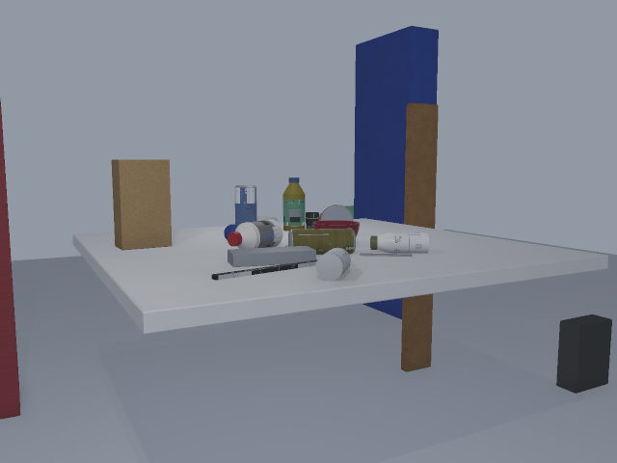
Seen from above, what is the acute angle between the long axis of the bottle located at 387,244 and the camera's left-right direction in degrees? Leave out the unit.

2

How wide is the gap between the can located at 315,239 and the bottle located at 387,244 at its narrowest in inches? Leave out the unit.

1.4

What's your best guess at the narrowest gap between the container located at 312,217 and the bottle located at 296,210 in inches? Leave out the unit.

0.5

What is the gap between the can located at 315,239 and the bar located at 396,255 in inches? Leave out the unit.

0.4

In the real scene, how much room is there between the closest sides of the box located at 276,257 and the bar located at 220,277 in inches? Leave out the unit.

0.4

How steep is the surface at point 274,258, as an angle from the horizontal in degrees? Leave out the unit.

89

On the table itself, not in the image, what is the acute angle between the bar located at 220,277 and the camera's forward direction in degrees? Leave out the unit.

51

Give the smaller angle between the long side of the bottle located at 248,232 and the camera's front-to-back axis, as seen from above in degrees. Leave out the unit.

36

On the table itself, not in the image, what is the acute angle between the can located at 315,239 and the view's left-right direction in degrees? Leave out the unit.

9

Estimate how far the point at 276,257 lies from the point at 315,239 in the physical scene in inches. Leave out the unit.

4.8

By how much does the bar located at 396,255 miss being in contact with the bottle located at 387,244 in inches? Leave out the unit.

0.7

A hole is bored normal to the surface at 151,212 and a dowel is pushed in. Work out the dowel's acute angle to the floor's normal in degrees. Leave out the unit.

90

